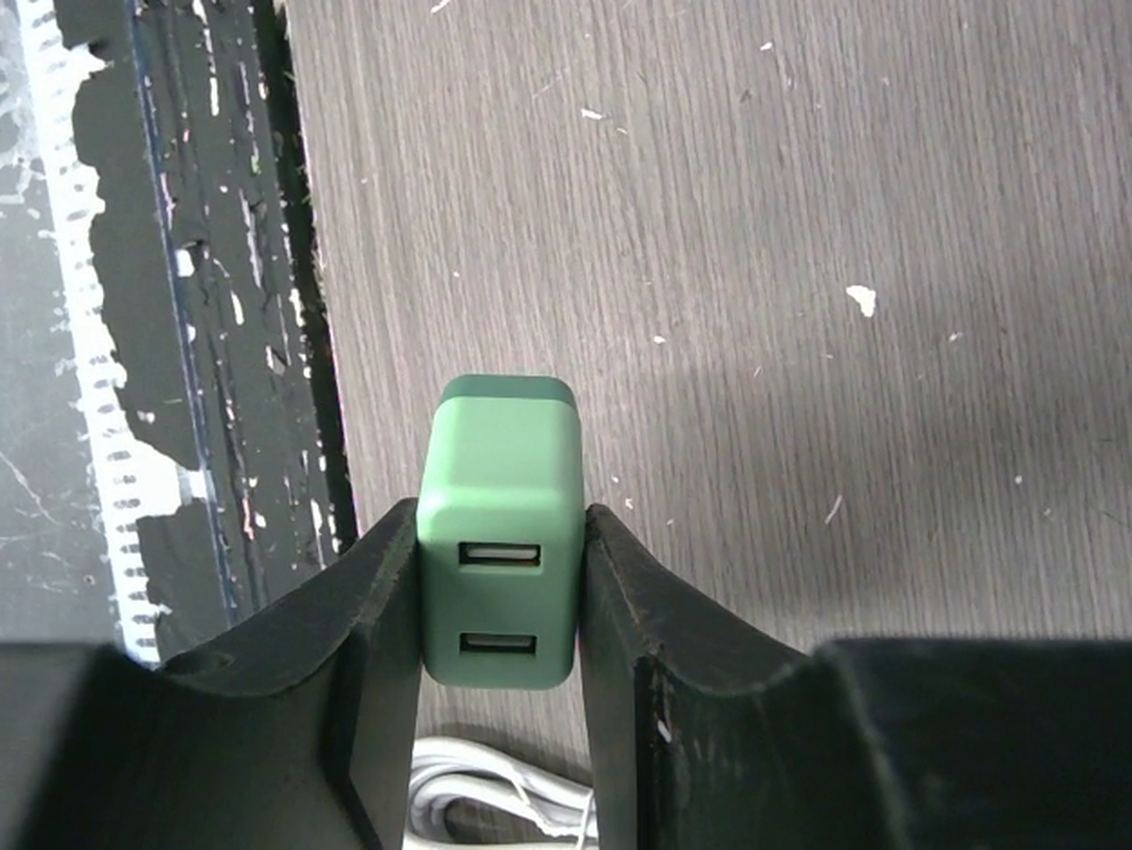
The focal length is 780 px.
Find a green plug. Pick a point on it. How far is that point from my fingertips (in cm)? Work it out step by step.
Where the fingertips would meet: pixel (499, 520), depth ≈ 14.9 cm
Green plug: pixel (499, 496), depth ≈ 11.6 cm
Ahead = object depth - fingertip depth = 11.6 - 14.9 = -3.3 cm
Right of the fingertips ≈ 0.1 cm
Down from the fingertips ≈ -0.8 cm
Total distance = √(ahead² + right² + down²) = √((-3.3)² + 0.1² + (-0.8)²) = 3.4 cm
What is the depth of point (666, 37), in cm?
24.8
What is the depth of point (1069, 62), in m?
0.21
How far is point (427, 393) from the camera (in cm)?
29.2
